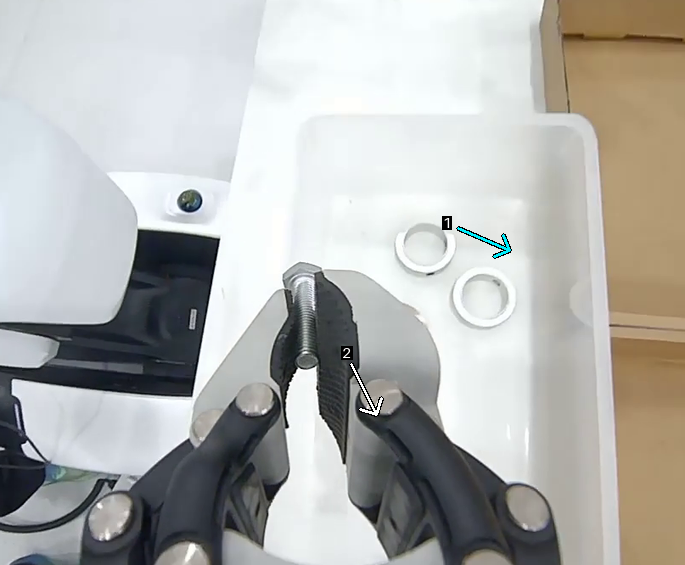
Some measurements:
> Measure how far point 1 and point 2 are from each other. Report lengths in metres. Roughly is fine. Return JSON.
{"value_m": 0.29}
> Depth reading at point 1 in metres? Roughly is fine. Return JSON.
{"value_m": 0.34}
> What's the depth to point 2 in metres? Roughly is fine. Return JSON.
{"value_m": 0.08}
